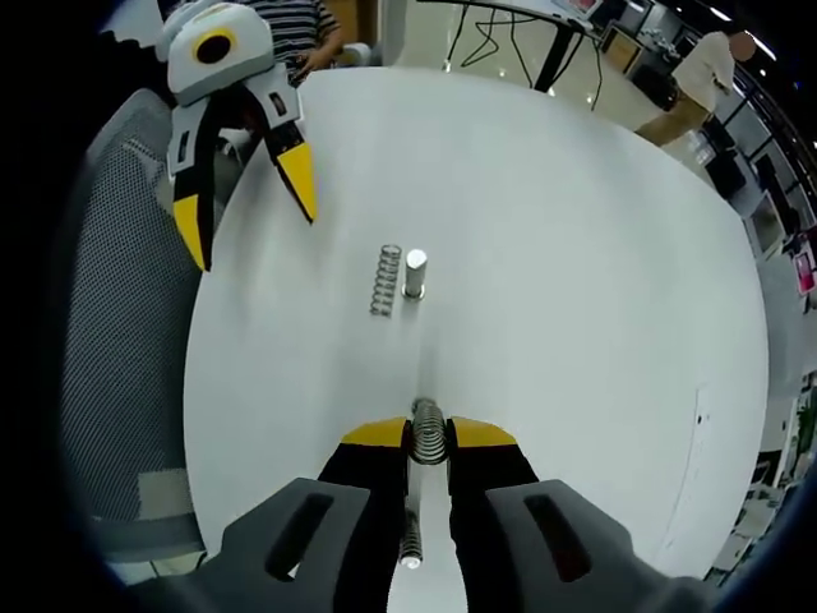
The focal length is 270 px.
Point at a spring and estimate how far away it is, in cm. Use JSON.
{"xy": [387, 273], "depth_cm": 20.5}
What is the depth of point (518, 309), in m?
0.203
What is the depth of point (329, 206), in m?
0.220
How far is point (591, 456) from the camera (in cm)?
17.1
